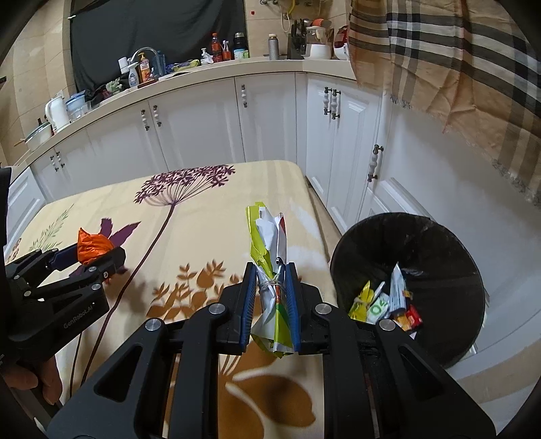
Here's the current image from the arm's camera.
lens-to-surface at <260, 173> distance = 29.7 centimetres.
the surface at <114, 133> camera range = 80.0 centimetres.
the surface at <171, 248>-the surface at <98, 220> closer to camera = The surface at <171, 248>.
